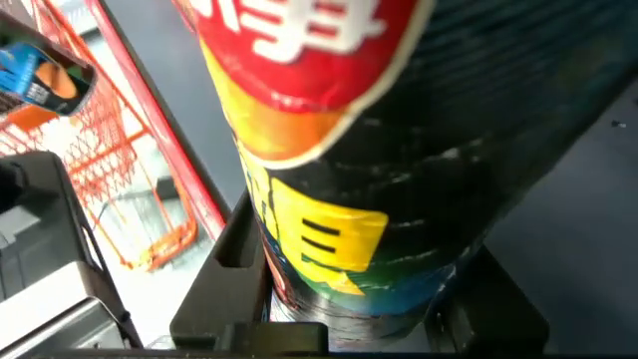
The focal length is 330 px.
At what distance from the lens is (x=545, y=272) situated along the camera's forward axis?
0.239m

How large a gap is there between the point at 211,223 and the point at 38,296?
0.239m

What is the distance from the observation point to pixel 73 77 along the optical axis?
0.326 m

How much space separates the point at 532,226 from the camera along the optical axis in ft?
0.834

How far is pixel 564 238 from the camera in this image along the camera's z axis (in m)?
0.247

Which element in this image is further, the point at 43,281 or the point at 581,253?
the point at 43,281

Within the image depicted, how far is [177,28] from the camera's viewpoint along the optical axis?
40.4 cm

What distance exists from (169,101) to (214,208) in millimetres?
148

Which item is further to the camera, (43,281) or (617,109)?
(43,281)

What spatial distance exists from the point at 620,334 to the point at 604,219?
0.268ft

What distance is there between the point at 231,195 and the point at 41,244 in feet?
0.904

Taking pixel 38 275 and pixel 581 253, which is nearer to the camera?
pixel 581 253

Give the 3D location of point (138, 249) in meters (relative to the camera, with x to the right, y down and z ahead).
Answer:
(-0.686, 0.268, 1.233)

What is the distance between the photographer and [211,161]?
30.2 centimetres

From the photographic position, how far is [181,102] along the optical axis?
0.342m

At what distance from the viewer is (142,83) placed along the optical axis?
1.197 ft

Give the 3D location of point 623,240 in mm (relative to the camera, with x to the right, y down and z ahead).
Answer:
(228, 46, 241)

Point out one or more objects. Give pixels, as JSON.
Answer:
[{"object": "orange wire cart", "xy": [120, 179]}]
